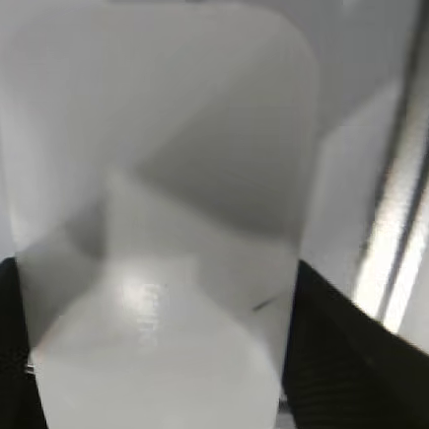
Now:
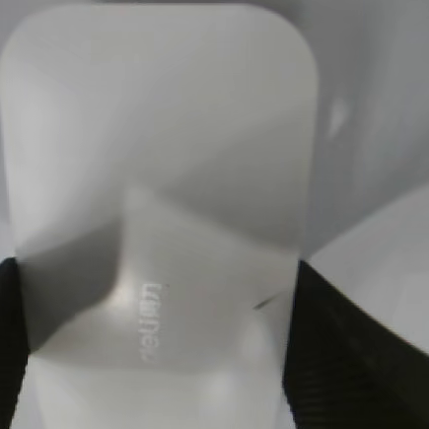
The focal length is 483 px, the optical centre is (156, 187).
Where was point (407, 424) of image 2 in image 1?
on the gripper
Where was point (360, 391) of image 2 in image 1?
on the gripper
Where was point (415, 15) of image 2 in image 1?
out of view
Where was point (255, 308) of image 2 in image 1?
moved
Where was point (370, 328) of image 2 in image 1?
on the gripper
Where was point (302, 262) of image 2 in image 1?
on the gripper
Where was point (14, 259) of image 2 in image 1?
on the gripper
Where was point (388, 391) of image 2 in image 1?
on the gripper
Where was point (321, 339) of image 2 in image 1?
on the gripper
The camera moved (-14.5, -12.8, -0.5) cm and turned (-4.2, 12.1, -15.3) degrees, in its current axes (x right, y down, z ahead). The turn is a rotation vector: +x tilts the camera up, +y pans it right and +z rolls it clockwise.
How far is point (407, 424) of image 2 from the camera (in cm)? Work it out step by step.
Match in image 1: it moves with the camera, so can't triangulate
Depth by eye ≈ 6.0 cm
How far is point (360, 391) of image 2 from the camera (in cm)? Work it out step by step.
Match in image 1: it moves with the camera, so can't triangulate
Depth by eye ≈ 7.2 cm
